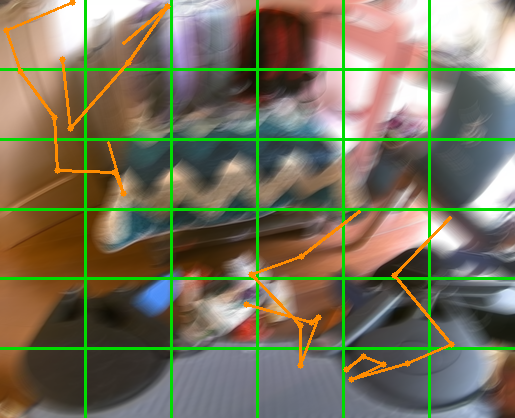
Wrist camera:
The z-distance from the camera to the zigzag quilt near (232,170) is 57.2 cm.
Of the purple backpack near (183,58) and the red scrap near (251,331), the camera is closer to the purple backpack.
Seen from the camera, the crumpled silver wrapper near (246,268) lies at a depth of 75.5 cm.
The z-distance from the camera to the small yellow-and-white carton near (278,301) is 70.6 cm.
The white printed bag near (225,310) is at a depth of 65.5 cm.
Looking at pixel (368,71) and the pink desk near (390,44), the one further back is pixel (368,71).
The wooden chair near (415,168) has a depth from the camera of 52.5 cm.
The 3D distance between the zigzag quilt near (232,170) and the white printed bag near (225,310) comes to 39.3 cm.
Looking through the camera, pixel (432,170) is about 50.3 cm away.
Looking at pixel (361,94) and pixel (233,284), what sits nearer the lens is pixel (233,284).
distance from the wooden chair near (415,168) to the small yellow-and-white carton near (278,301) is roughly 55.3 cm
